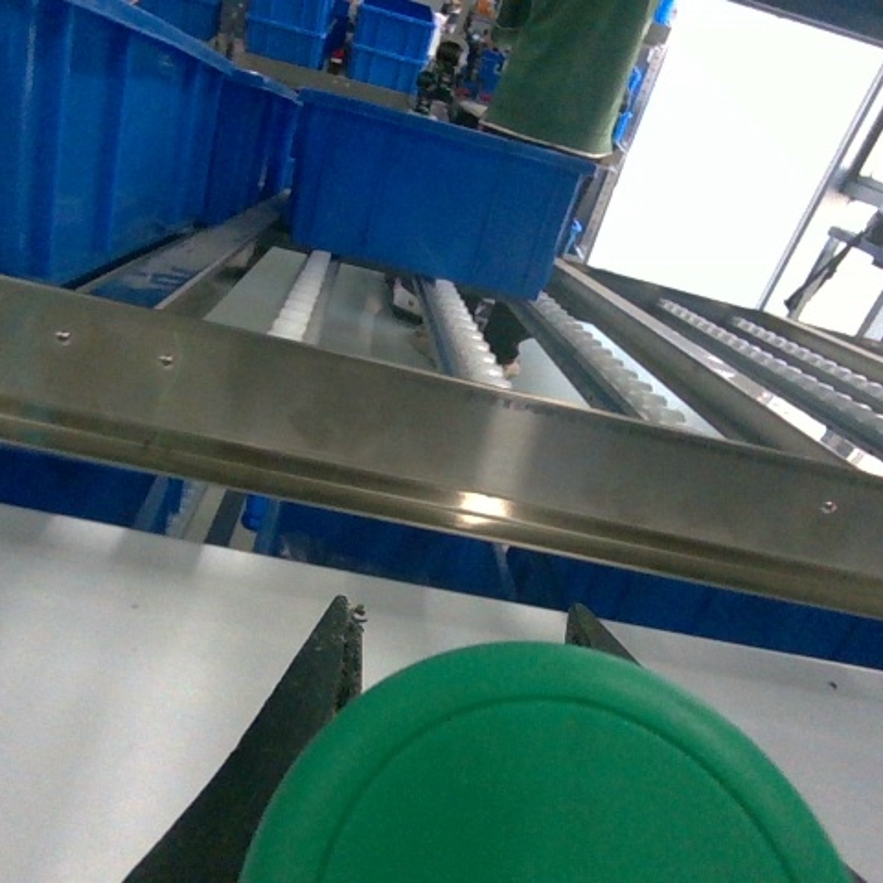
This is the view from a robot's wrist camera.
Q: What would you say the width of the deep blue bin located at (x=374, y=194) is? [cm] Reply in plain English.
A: The deep blue bin located at (x=374, y=194) has a width of 16.9 cm.
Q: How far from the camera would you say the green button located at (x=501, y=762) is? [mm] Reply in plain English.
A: The camera is separated from the green button located at (x=501, y=762) by 64 mm.
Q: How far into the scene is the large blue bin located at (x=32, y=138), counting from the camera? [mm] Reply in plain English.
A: The large blue bin located at (x=32, y=138) has a depth from the camera of 388 mm.
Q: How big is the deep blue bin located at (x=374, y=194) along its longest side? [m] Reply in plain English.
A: The real-world length of the deep blue bin located at (x=374, y=194) comes to approximately 0.324 m.
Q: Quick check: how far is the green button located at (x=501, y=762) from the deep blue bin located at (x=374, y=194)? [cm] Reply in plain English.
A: The actual distance between the green button located at (x=501, y=762) and the deep blue bin located at (x=374, y=194) is close to 86.5 cm.
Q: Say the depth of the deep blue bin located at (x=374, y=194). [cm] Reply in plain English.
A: The camera sees the deep blue bin located at (x=374, y=194) at a depth of 86.1 cm.
